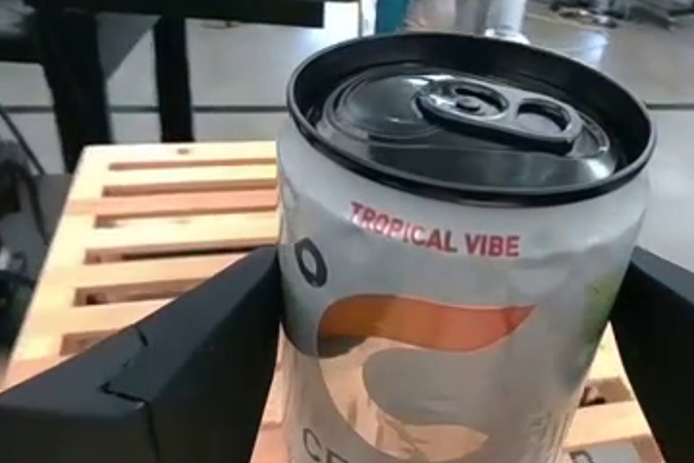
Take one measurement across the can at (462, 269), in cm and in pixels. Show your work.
Real size ≈ 5.0 cm
Edge pixels: (282, 269), (625, 269)
Apparent size = 625 − 282 = 343 px
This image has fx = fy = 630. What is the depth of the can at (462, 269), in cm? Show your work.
Distance from the camera = focal length × real size ÷ apparent size = 630 × 5.0 ÷ 343 = 9.2 cm
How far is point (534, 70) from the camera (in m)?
0.115
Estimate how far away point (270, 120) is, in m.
2.449
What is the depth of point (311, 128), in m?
0.087
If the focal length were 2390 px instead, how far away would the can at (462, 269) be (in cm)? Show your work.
Distance from the camera = focal length × real size ÷ apparent size = 2390 × 5.0 ÷ 343 = 34.8 cm
